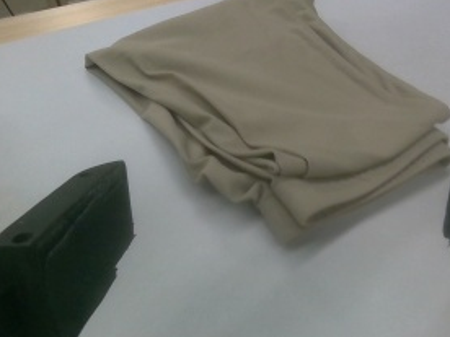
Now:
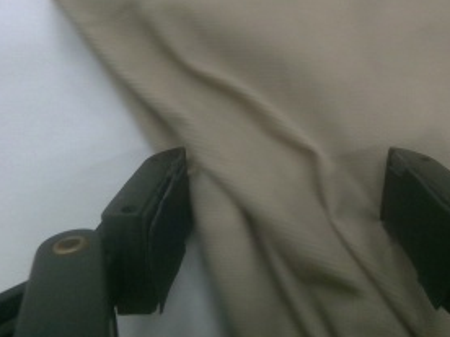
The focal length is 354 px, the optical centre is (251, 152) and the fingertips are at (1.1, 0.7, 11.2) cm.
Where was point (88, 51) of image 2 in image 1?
[106, 86]
